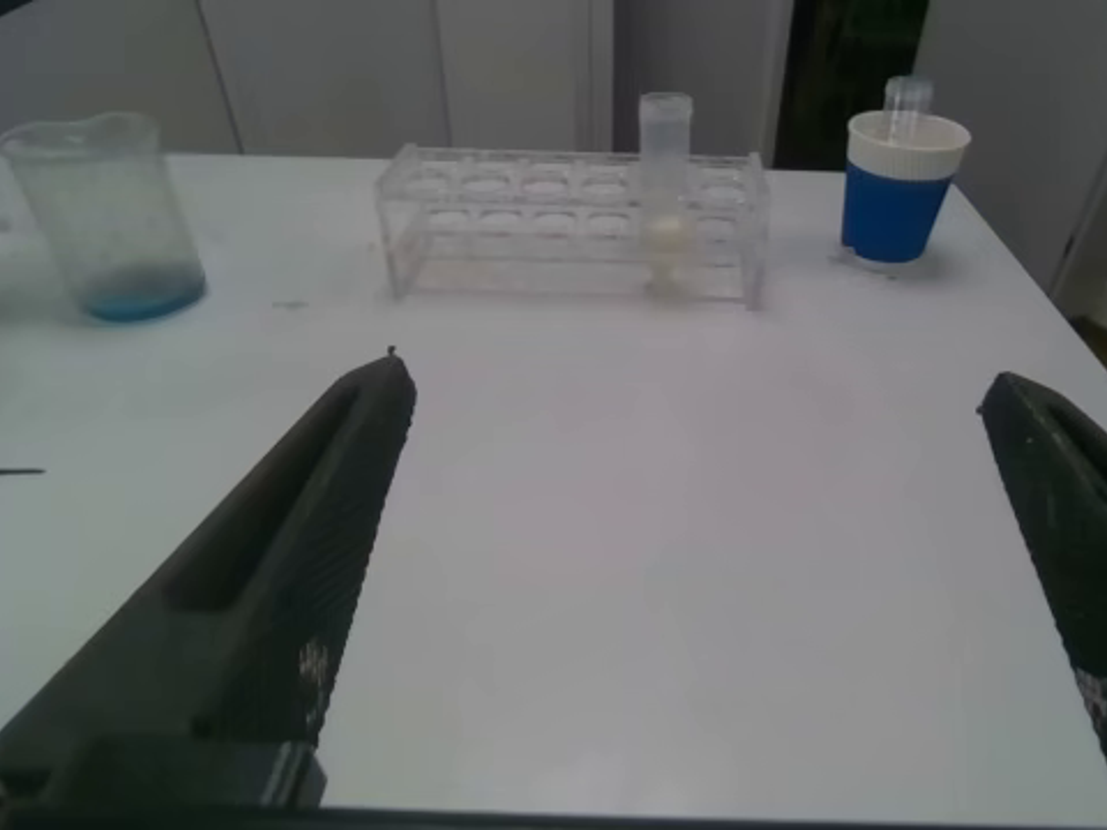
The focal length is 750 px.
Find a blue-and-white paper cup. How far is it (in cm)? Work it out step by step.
Location: (900, 176)
Opposite edges: (847, 185), (944, 193)
Apparent span = sqrt((944 - 847)^2 + (193 - 185)^2) = 97 px
True span: about 6.2 cm
Distance = focal length * true span / apparent span = 750 * 6.2 / 97 = 47.9 cm
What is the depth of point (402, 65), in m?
1.293
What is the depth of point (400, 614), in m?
0.299
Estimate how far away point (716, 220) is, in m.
0.479
